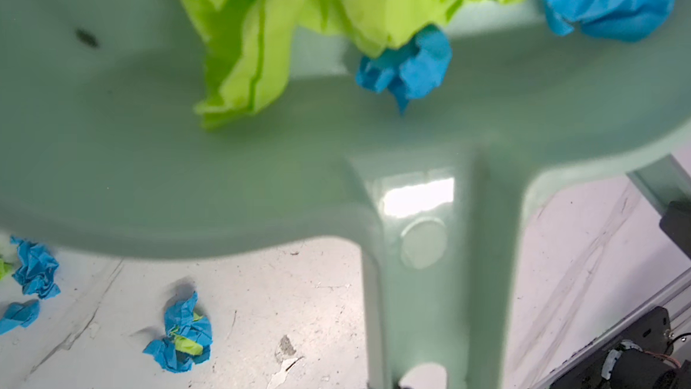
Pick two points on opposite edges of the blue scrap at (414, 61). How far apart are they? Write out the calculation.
Physical span ≈ 1.6 cm
Edges: (374, 92), (446, 37)
Apparent span = √((446 − 374)² + (92 − 37)²) = 91 px
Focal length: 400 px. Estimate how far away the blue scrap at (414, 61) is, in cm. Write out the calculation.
Depth = focal length × physical span / apparent span = 400 × 1.6 / 91 = 7.0 cm
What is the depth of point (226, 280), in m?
0.32
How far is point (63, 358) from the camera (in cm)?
28.0
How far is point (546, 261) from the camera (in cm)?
44.6
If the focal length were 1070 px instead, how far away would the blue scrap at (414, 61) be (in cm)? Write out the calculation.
Depth = focal length × physical span / apparent span = 1070 × 1.6 / 91 = 18.8 cm
